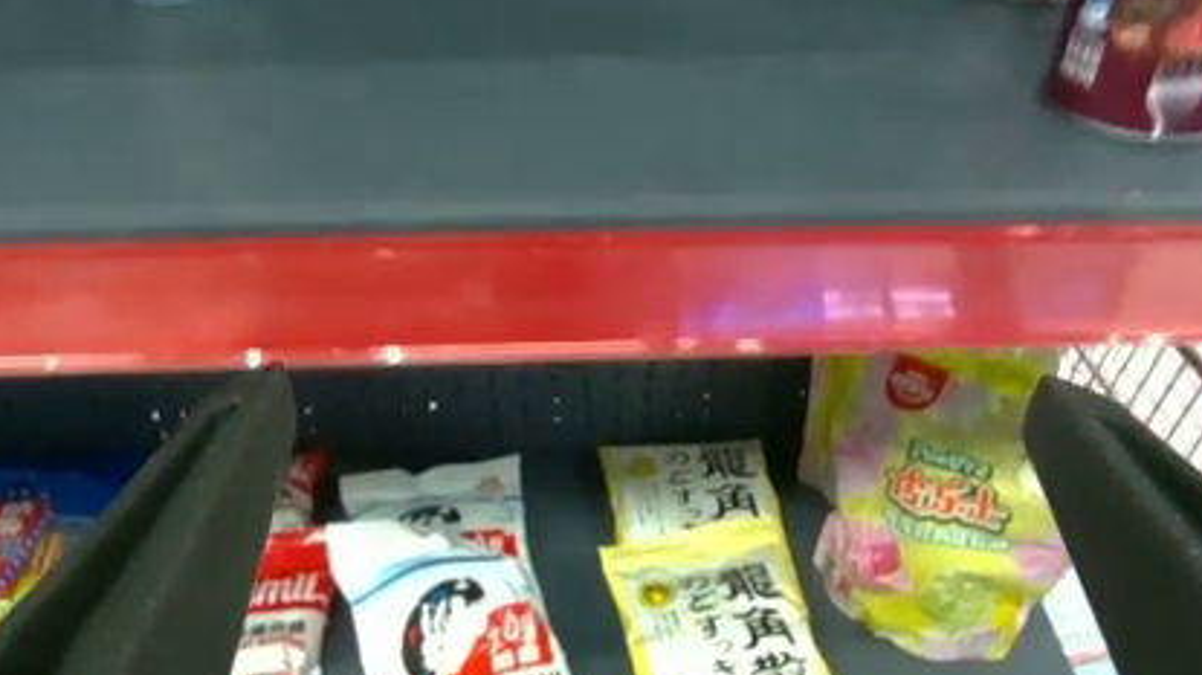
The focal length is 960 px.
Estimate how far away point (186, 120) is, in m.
0.34
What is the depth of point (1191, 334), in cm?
31.4
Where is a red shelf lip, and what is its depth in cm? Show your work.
Pixel: (154, 302)
Opposite edges: (595, 233), (597, 357)
Span in the image = sqrt((597 - 595)^2 + (357 - 233)^2) = 124 px
Physical span ≈ 3.8 cm
Depth = focal length * physical span / span in the image = 960 * 3.8 / 124 = 29.4 cm
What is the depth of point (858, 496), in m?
0.63
